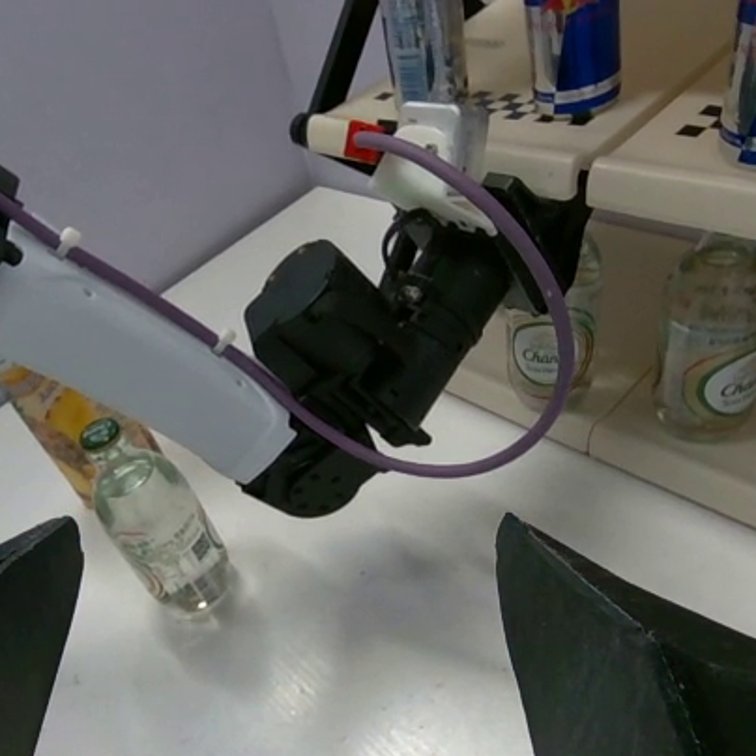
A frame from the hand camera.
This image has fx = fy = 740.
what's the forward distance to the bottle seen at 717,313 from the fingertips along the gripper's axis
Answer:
Approx. 26 cm.
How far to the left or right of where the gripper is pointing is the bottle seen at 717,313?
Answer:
24 cm right.
